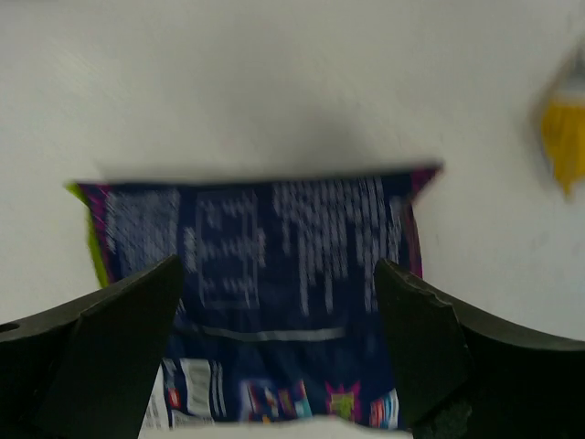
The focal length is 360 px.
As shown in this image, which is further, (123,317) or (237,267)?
(237,267)

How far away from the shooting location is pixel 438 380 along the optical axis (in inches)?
3.36

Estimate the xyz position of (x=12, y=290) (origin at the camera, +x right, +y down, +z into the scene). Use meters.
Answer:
(-0.231, 0.054, 0.291)

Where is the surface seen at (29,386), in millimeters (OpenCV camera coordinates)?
(-46, 28, 62)

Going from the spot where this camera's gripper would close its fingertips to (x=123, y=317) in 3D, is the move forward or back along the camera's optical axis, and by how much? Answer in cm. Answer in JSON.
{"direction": "back", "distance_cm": 5.4}

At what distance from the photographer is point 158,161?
24.8cm

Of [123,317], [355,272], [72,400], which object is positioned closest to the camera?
[72,400]

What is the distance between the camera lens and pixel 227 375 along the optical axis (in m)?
0.222

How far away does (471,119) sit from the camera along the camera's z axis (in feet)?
0.715

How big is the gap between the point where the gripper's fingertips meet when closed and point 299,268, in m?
0.052

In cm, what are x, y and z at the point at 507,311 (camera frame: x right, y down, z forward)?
(15.0, 6.0, 24.8)

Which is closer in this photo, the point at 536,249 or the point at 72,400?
the point at 72,400

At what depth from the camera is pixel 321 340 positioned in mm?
203

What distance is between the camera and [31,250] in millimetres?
279

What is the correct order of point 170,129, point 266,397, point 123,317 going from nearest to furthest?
point 123,317, point 266,397, point 170,129

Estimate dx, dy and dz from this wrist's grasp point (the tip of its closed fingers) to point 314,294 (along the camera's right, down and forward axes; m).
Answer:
(0.019, 0.022, 0.050)

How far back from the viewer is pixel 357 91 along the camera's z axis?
8.71 inches

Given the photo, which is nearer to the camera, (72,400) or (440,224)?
(72,400)

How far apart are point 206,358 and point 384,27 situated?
0.748ft

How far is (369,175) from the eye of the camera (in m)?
0.235

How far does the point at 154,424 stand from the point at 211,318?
0.339 ft

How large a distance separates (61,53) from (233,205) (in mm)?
158

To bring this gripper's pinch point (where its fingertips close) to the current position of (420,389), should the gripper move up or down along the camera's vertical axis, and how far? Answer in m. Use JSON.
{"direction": "down", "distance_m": 0.028}

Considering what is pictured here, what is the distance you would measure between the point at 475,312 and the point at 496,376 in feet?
0.096

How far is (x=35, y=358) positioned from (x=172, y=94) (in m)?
0.206

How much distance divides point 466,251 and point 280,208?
13.2cm

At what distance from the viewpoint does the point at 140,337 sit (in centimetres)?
10.6
